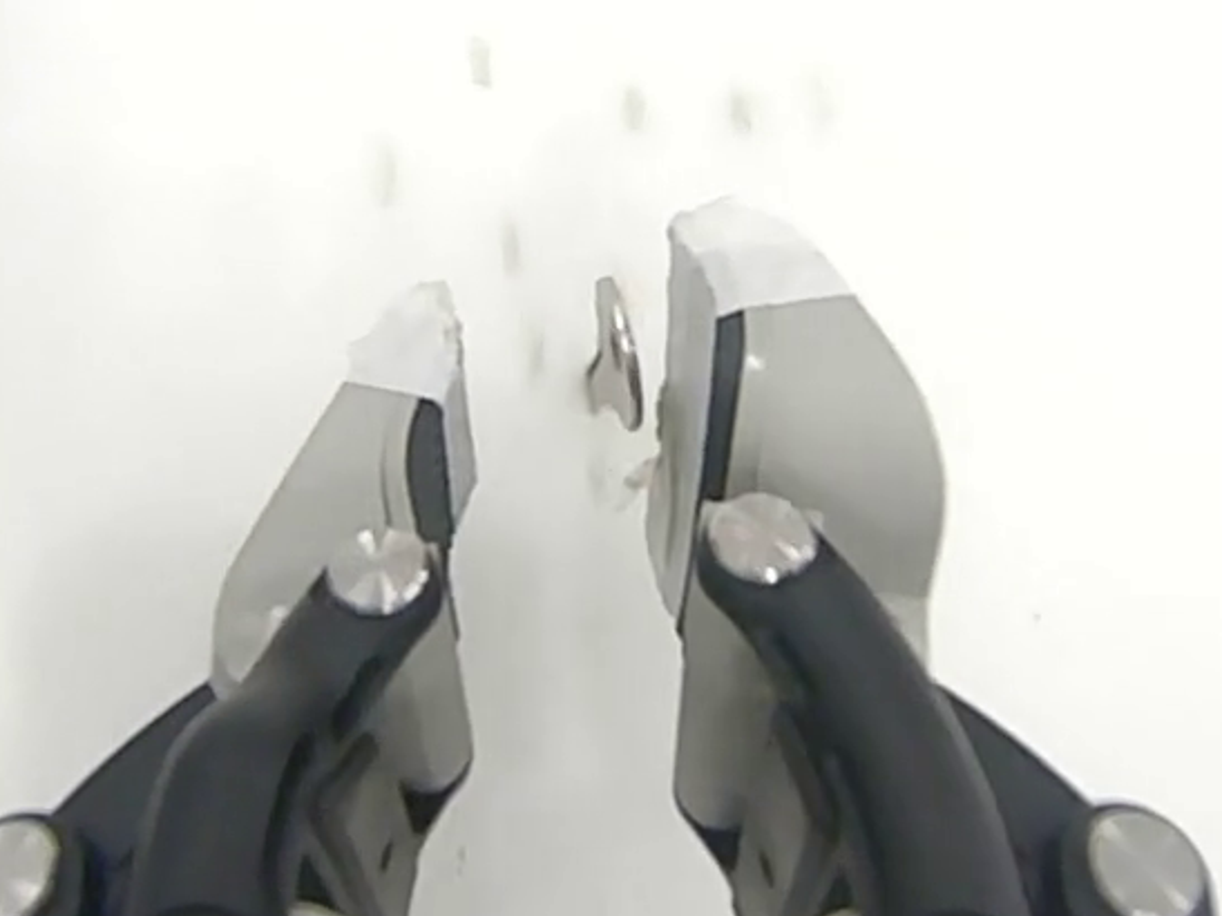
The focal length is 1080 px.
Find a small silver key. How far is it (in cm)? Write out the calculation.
Location: (617, 363)
Endpoints: (614, 278), (614, 414)
Span in pixels = 414 - 278 = 136 px
Physical span ≈ 2.0 cm
Depth = focal length × physical span / span in pixels = 1080 × 2.0 / 136 = 15.9 cm
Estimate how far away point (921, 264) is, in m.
0.161
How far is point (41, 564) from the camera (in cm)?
14.5
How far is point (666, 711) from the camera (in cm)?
14.5
